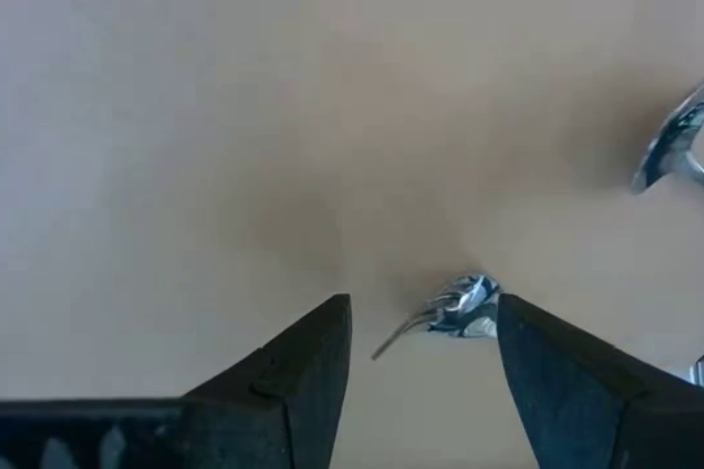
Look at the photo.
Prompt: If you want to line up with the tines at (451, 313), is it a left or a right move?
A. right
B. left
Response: A

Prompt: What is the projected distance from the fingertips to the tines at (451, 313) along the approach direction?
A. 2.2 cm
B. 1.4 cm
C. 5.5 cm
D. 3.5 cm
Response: D

